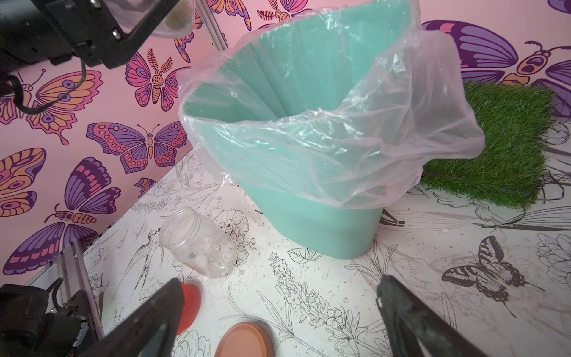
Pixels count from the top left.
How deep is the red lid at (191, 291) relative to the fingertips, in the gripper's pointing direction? 0.163 m.
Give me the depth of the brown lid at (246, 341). I'd say 0.276 m.
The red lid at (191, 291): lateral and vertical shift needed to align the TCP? Shift 0.156 m to the left and 0.236 m down.
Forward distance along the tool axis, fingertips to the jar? 0.163 m from the fingertips.
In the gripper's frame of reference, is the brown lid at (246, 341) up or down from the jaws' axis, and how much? Move 0.226 m down.
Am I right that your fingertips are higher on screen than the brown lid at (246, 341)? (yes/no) Yes.
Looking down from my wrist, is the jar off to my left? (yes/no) yes
